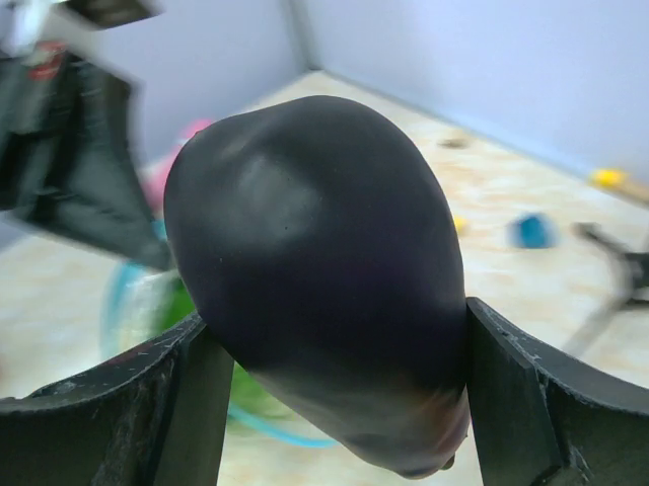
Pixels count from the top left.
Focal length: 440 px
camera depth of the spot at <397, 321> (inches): 4
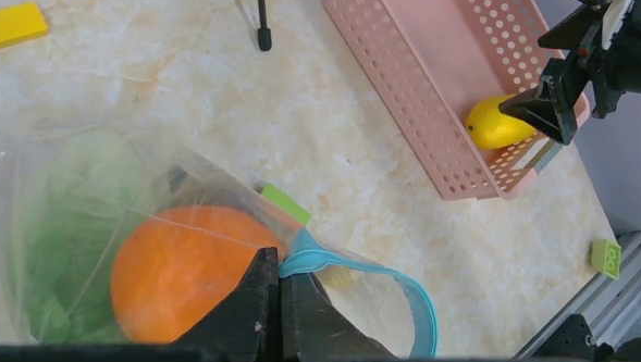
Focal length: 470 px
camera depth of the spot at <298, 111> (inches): 19
